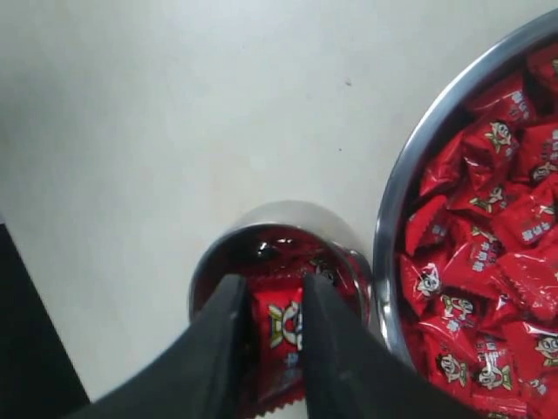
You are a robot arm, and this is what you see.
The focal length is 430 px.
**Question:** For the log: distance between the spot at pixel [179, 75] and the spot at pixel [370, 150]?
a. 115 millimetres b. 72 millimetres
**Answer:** a

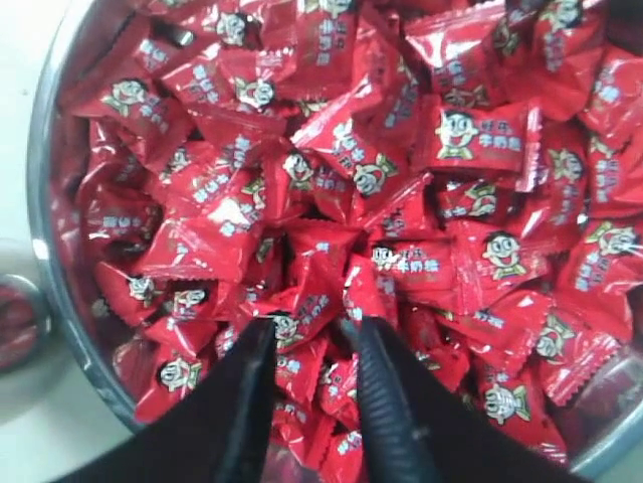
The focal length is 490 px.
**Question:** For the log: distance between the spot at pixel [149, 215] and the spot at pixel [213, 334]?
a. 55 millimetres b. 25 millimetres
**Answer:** a

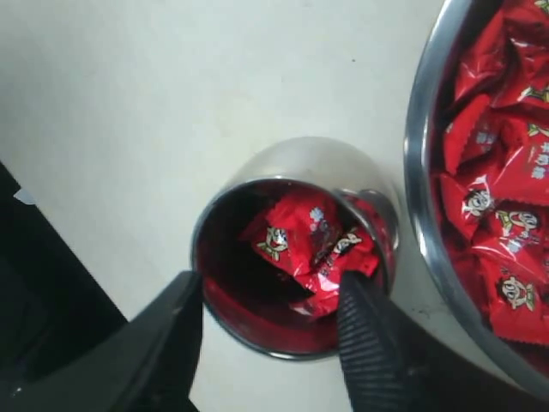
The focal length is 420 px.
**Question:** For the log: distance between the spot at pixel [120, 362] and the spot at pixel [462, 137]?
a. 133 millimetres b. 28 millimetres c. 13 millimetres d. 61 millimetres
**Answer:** a

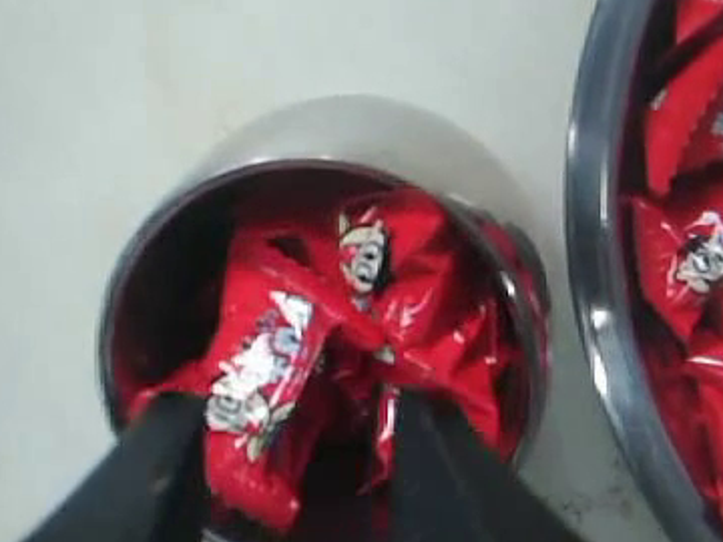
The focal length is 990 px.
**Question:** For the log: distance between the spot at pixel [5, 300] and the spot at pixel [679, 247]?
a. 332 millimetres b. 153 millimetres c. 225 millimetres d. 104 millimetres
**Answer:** b

